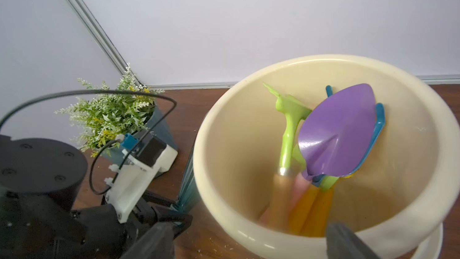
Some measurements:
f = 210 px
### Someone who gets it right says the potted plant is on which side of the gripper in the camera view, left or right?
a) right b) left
b

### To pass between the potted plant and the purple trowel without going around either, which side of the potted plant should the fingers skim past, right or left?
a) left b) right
b

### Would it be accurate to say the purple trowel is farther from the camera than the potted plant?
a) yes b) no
b

